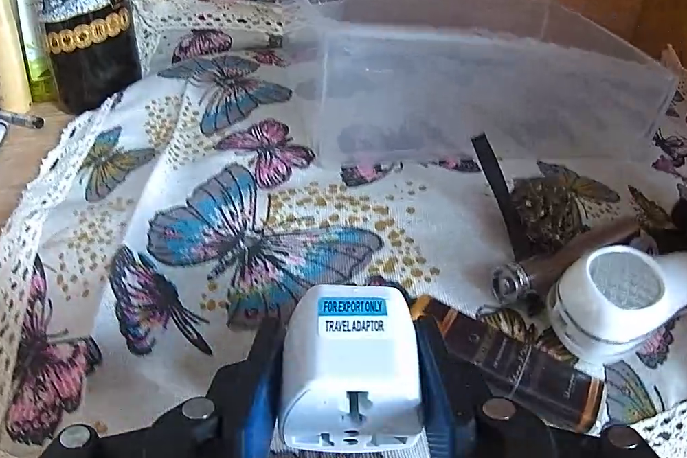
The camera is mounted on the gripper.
Q: distance from camera to the dark wine bottle? Report lengths in mm.
A: 203 millimetres
Q: Is the white travel adaptor @ <351, 394>'s width under 60 millimetres?
A: Yes
Q: How far does the camera sit from the white travel adaptor @ <351, 394>? Report lengths in mm.
A: 86 millimetres
